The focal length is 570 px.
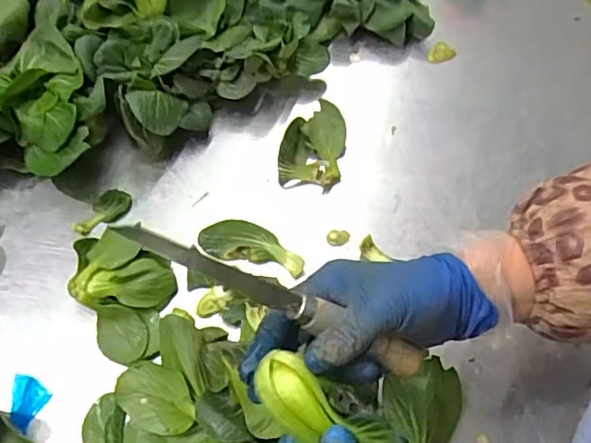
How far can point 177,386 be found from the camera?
0.45 metres

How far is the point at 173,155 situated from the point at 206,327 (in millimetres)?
193

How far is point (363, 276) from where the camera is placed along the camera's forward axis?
0.35m

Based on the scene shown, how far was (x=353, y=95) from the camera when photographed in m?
0.64

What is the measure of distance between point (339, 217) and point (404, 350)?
22.2cm

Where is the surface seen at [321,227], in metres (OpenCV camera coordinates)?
(0.023, 0.006, 0.545)

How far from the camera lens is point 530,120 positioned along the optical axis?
611mm

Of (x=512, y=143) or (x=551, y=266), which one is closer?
(x=551, y=266)

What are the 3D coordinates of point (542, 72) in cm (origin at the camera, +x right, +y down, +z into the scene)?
(25.6, -15.5, 62.7)

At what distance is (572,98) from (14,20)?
0.58 meters

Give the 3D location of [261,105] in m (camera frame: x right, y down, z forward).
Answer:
(-0.038, -0.125, 0.621)

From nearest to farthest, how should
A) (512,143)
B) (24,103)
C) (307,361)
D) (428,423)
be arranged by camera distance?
1. (307,361)
2. (428,423)
3. (24,103)
4. (512,143)

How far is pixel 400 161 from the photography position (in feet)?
1.93

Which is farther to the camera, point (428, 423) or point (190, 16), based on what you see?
point (190, 16)

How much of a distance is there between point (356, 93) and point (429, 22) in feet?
0.37

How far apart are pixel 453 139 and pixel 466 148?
16 mm

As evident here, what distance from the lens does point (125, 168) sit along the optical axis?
0.58m

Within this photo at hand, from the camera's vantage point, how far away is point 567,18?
0.68 m

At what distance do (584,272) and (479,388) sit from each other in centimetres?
17.3

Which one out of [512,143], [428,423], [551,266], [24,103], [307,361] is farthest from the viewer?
[512,143]

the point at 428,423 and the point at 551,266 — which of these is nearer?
the point at 551,266

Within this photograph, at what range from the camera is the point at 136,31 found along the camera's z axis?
1.934ft

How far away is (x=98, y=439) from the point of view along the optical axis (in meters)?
0.44
